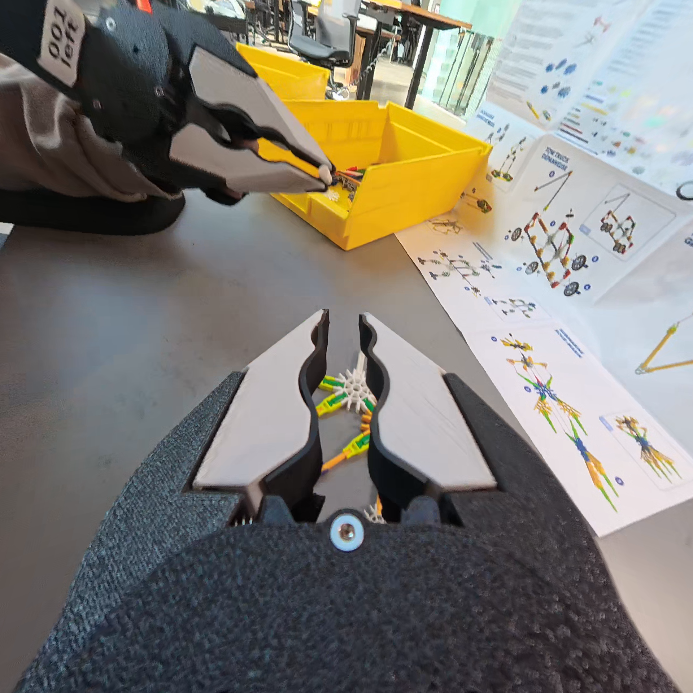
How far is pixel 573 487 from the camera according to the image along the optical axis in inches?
8.60

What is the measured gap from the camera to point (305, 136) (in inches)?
7.23

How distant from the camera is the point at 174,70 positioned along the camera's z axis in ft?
0.59

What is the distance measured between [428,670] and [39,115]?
0.40 meters

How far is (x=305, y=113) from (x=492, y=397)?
1.491ft

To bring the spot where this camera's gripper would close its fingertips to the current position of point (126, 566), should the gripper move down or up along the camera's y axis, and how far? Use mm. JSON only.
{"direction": "down", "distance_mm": 53}

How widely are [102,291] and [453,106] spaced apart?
618.4 cm

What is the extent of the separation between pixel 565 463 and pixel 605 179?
30.4cm

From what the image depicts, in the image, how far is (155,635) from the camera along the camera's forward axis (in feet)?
0.13

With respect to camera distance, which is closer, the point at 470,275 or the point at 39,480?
the point at 39,480

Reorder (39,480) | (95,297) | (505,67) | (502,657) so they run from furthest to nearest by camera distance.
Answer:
(505,67), (95,297), (39,480), (502,657)

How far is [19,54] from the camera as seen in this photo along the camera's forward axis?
142 millimetres

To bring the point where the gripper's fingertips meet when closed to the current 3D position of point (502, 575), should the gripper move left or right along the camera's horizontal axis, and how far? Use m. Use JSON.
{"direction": "right", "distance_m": 0.025}

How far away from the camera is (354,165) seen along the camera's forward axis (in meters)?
0.54

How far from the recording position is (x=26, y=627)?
129mm

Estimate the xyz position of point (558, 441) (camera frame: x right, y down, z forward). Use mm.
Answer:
(177, 80, 243)

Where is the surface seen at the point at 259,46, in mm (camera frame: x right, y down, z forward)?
(-1373, -4734, 4581)

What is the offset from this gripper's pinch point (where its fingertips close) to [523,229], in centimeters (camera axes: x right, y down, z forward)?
(24.4, -14.7, 24.8)

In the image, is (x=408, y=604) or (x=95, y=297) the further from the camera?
(x=95, y=297)

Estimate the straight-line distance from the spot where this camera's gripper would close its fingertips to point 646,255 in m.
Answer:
0.34

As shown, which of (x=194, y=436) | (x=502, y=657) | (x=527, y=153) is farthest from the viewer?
(x=527, y=153)

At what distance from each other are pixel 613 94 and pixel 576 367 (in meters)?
0.29

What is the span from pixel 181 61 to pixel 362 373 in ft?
0.78

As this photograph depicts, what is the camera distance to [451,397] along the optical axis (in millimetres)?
86

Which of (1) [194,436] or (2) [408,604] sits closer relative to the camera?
(2) [408,604]

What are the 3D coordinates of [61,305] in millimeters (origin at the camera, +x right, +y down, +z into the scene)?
(-236, -34, 241)

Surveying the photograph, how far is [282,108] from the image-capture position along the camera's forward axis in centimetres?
18.0
